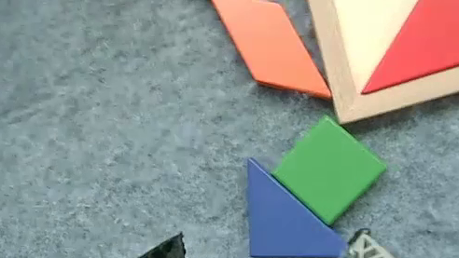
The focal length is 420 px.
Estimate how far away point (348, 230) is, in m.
0.19
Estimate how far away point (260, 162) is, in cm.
20.0
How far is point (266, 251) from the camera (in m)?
0.19
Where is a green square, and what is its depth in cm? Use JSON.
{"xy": [328, 169], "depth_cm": 18.2}
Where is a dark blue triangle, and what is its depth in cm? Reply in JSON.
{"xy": [285, 230], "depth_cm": 18.8}
